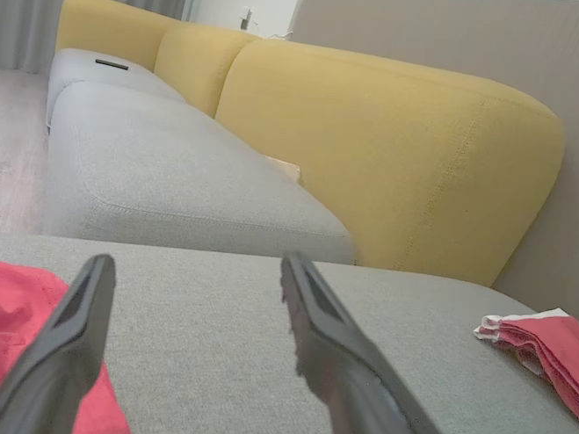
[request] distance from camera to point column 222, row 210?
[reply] Roughly 0.730 m
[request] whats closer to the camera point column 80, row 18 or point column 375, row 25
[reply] Point column 375, row 25
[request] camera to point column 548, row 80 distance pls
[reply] Roughly 1.025 m
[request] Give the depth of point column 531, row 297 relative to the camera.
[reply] Roughly 0.988 m
